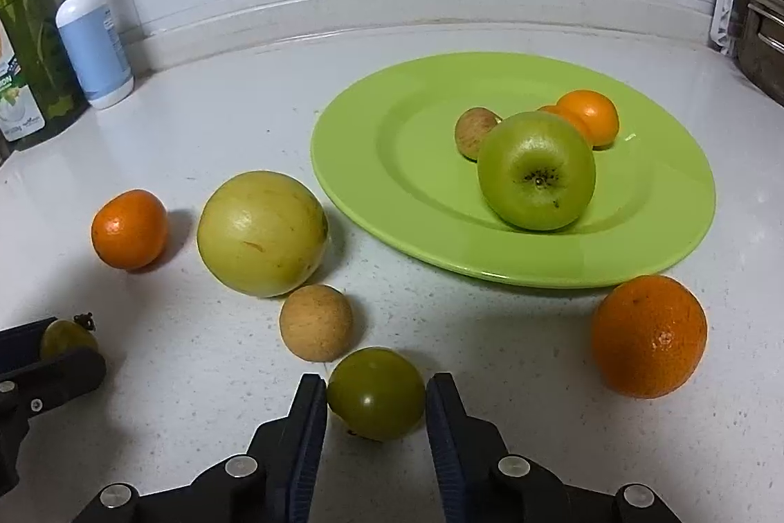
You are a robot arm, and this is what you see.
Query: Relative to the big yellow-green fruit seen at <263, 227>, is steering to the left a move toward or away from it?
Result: toward
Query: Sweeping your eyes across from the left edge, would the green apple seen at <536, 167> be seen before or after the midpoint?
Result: after
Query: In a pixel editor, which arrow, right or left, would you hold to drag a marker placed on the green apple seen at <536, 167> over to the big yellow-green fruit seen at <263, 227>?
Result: left
